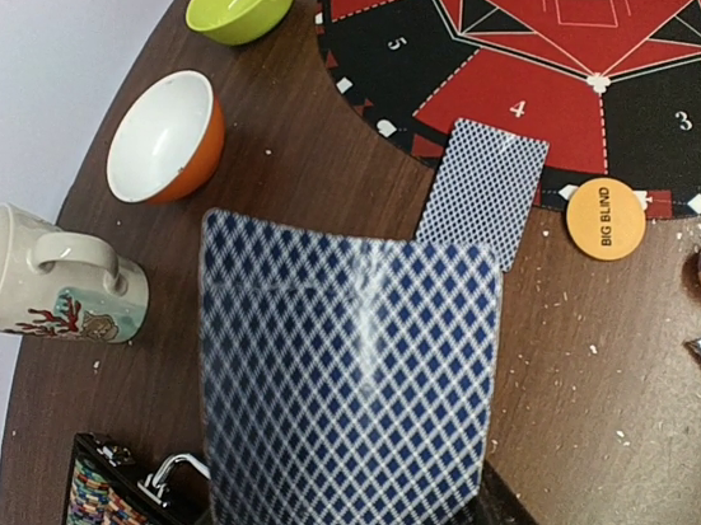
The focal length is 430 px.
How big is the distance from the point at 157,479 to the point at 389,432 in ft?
0.886

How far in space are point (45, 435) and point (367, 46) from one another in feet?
1.644

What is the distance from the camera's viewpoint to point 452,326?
73 mm

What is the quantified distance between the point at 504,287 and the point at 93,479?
13.01 inches

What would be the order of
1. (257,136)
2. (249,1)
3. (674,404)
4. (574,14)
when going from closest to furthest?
1. (674,404)
2. (574,14)
3. (257,136)
4. (249,1)

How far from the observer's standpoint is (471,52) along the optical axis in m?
0.277

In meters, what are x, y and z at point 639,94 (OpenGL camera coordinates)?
(0.190, 0.111, -0.223)

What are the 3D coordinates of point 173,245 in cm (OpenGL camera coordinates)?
(-14.8, 1.4, -33.9)

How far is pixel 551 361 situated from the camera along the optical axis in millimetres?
213

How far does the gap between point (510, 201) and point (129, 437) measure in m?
0.345

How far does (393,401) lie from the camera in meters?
0.071

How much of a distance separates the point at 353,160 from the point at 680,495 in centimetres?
29.8

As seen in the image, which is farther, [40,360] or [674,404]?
[40,360]

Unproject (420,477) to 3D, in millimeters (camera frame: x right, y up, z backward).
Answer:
(12, -39, -70)

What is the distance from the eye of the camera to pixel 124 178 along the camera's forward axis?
31.5 centimetres

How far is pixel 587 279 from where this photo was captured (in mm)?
216

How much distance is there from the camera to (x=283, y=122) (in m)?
0.327

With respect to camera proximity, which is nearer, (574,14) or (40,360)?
(574,14)

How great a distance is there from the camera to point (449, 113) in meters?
0.271

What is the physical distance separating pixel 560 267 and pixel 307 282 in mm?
198

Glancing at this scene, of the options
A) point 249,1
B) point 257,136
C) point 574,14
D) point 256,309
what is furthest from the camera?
point 249,1

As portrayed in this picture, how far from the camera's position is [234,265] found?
6.7 cm

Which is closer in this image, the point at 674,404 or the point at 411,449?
the point at 411,449
